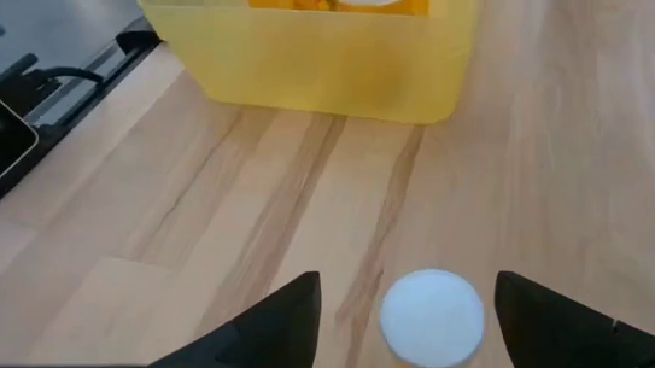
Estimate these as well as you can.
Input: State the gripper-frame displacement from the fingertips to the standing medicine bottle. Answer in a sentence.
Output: The move that takes the tool tip to the standing medicine bottle, in its own frame, is 0.004 m right, 0.002 m down and 0.017 m back.
